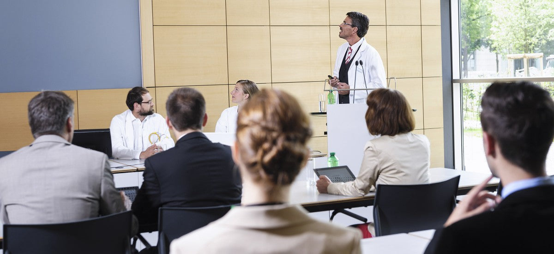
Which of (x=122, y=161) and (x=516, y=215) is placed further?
(x=122, y=161)

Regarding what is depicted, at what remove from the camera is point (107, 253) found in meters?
2.14

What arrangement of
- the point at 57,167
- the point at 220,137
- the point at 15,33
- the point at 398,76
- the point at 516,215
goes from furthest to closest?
the point at 398,76, the point at 15,33, the point at 220,137, the point at 57,167, the point at 516,215

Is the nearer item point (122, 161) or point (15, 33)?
point (122, 161)

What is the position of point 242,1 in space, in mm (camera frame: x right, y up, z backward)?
(-440, 1602, -6520)

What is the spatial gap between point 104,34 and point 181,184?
4327 mm

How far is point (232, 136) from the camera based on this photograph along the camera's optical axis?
4125mm

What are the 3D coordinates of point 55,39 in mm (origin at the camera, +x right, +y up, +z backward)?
(-2586, 1027, -5957)

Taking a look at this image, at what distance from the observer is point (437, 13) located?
743cm

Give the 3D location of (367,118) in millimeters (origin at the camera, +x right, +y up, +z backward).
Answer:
(503, 45, -2844)

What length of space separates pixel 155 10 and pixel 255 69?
1436mm

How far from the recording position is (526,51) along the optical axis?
21.0 ft

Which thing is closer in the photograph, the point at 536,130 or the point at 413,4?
the point at 536,130

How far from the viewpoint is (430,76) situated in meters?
7.45

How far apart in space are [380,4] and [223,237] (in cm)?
658

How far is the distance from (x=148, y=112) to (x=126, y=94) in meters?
1.22

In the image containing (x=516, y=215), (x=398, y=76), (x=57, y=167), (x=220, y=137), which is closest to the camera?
(x=516, y=215)

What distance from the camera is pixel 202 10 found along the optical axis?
6.38m

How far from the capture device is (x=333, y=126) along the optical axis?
13.5ft

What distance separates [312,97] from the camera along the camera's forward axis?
687 centimetres

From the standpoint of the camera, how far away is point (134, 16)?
6211mm

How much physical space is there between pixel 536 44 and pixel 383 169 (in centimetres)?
448

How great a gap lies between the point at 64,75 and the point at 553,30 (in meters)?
5.80
